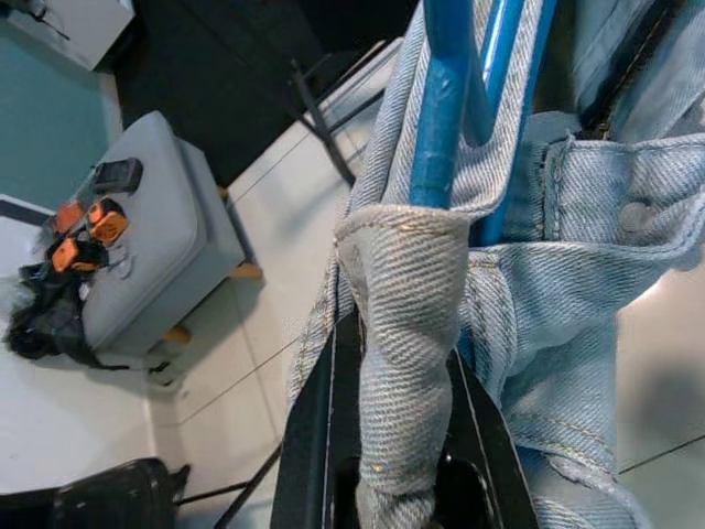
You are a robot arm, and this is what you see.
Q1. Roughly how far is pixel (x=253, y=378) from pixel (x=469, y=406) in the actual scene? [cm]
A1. 111.7 centimeters

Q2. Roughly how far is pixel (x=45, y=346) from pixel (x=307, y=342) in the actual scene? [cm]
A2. 114.2 centimeters

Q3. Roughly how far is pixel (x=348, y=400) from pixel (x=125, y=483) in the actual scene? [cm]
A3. 95.5 centimeters

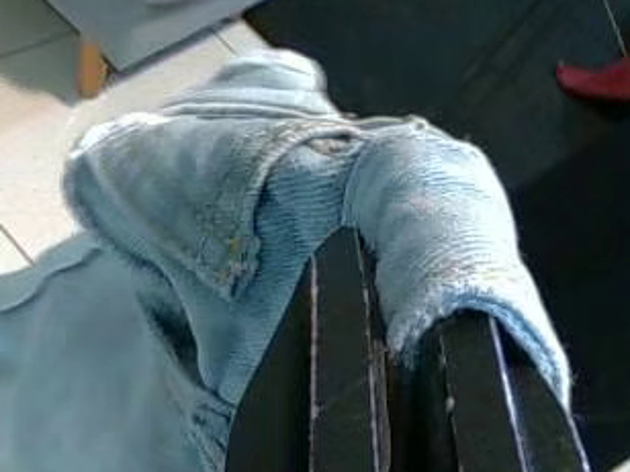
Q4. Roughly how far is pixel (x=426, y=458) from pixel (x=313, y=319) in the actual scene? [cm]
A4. 1.7 centimeters

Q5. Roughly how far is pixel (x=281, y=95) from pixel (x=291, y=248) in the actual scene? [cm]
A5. 4.1 centimeters

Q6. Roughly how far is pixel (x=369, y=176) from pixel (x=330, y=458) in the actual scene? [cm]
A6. 5.0 centimeters

